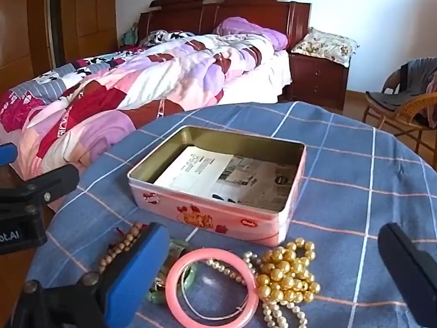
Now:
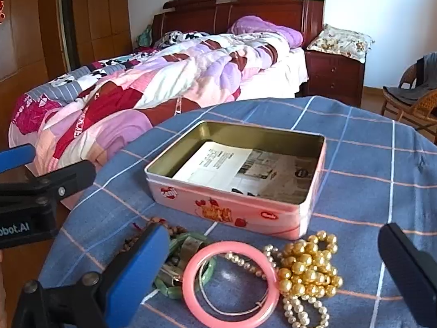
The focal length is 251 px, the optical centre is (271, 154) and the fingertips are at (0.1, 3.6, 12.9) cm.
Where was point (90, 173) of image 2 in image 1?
[75, 177]
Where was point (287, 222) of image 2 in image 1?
[267, 230]
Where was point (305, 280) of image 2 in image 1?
[283, 286]
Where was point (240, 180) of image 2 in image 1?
[221, 186]
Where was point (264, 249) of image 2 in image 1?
[243, 256]
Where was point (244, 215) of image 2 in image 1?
[225, 222]
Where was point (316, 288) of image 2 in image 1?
[294, 294]
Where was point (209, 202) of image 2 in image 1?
[191, 208]
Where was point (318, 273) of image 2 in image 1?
[296, 279]
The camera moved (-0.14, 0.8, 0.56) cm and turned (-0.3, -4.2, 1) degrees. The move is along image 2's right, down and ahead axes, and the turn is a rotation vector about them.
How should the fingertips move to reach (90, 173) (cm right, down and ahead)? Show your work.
Match in image 1: (75, 177)
Lens distortion: too large to triangulate
Depth: about 13.4 cm
Right of the camera: about -11.9 cm
Down from the camera: about 1.3 cm
Offset = (right, down, depth) - fingertips = (-11.9, 1.3, 13.4) - (0.1, 3.6, 12.9) = (-12.0, -2.3, 0.5) cm
If I closed now, would that point be between the fingertips? no
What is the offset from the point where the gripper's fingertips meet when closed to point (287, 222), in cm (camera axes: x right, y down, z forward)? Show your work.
Match in image 1: (267, 230)
Lens distortion: small
Without the rotation = (267, 230) rotated by (0.3, 4.2, -1) degrees = (287, 229)
Disparity in y = 229 - 222 = 7 px, too small to triangulate
Depth: about 23.1 cm
Right of the camera: about 1.6 cm
Down from the camera: about 6.5 cm
Offset = (right, down, depth) - fingertips = (1.6, 6.5, 23.1) - (0.1, 3.6, 12.9) = (1.5, 2.9, 10.2) cm
If I closed now, would that point be between the fingertips? no
